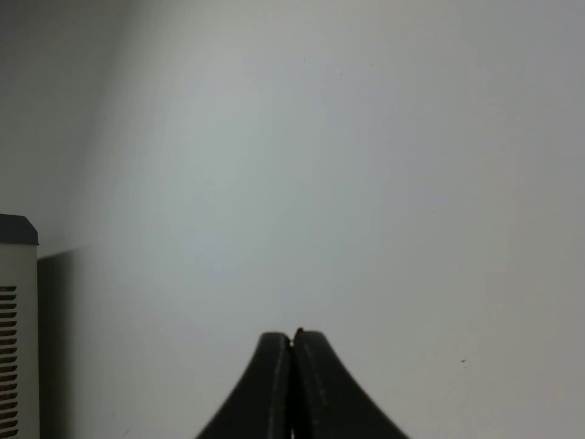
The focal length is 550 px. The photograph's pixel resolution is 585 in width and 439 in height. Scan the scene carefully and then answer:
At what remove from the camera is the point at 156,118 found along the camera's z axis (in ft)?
1.359

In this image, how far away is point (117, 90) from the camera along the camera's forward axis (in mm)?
460

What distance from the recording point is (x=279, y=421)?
0.080 metres

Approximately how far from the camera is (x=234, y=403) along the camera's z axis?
85 mm

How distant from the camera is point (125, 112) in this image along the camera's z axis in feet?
1.459

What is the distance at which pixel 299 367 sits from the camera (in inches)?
3.83

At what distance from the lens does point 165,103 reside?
0.409 meters

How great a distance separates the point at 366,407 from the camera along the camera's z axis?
0.084 m

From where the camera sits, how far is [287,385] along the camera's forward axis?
9.3cm
